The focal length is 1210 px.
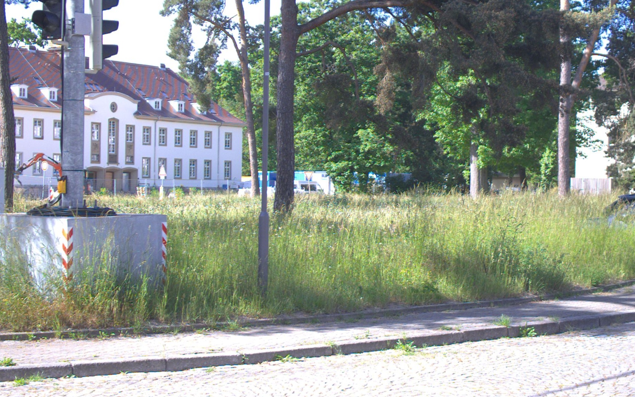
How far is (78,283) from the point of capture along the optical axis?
11616mm

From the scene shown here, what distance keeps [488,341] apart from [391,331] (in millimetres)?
1009

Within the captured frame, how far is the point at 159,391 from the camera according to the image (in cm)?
895

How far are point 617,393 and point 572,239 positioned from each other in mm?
8034

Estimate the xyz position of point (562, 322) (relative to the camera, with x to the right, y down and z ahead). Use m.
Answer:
(2.74, 1.38, 13.48)

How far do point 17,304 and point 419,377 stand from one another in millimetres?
3975

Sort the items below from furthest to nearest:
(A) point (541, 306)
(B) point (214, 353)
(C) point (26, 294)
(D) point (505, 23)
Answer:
(D) point (505, 23), (A) point (541, 306), (C) point (26, 294), (B) point (214, 353)

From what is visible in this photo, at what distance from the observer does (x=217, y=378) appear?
9.74m

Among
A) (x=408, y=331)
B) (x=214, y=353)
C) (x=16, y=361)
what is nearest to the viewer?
(x=16, y=361)

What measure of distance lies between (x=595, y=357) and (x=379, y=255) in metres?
4.08

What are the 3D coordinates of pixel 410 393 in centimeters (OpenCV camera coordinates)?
(69, 142, 889)

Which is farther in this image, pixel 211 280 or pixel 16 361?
pixel 211 280

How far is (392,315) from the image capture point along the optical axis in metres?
13.5

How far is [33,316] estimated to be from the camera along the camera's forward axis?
37.2 ft

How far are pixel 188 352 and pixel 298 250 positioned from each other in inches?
169

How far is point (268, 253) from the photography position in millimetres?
13168

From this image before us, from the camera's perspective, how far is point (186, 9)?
76.8 m

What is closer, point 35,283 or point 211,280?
point 35,283

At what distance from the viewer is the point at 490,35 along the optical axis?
77.9 ft

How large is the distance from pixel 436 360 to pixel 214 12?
69856 mm

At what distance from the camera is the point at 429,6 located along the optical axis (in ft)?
88.3

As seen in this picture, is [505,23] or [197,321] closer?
[197,321]

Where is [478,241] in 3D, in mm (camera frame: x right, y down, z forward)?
(2089, 548, 15640)
